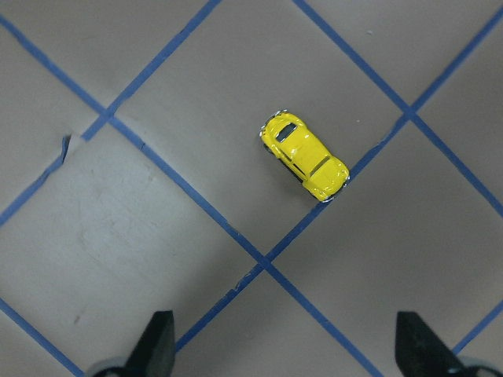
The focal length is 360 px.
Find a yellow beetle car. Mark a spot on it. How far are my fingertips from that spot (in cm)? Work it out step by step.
Where the fingertips would meet: pixel (281, 320), depth ~ 16.0 cm
Yellow beetle car: pixel (287, 137), depth ~ 35.4 cm
Forward = object depth - fingertip depth = 35.4 - 16.0 = 19.4 cm
Right of the fingertips ~ 2.0 cm
Down from the fingertips ~ -10.8 cm
Straight-line distance = sqrt(forward**2 + right**2 + down**2) = sqrt(19.4**2 + 2.0**2 + (-10.8)**2) = 22.3 cm
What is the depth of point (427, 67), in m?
0.372
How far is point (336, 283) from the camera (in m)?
0.395
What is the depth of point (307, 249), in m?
0.389
